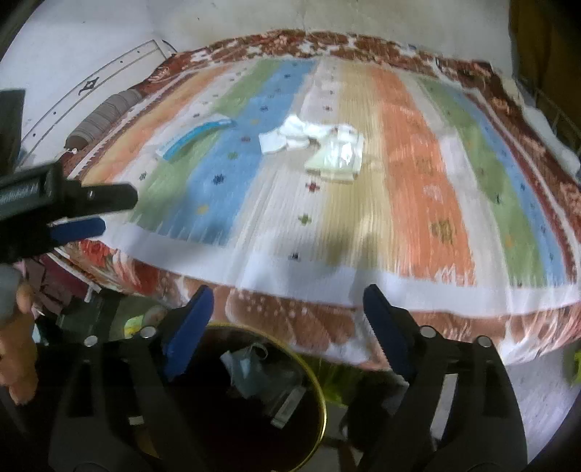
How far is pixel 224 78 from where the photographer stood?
637 mm

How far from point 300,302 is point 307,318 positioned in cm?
1.8

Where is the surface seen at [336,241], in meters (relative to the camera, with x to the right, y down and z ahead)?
(0.054, 0.013, 0.248)

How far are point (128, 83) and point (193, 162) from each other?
1.097 m

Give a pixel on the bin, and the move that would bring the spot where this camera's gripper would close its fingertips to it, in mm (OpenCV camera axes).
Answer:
(311, 378), offset (27, 136, 89)

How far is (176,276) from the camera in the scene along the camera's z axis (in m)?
0.251

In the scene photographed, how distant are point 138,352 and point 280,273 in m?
0.178

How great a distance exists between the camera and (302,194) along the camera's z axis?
0.296 meters

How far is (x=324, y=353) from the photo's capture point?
235mm

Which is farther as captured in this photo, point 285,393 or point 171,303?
point 285,393

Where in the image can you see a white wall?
(255,21)

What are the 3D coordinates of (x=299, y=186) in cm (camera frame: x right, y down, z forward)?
(1.6, -6.0, 30.5)

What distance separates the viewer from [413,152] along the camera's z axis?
338mm

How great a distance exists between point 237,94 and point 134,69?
0.980 meters

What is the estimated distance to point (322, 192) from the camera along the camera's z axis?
297 mm

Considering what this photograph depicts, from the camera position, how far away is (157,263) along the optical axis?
0.850 feet

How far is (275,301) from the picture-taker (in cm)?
22.4

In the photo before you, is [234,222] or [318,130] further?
[318,130]
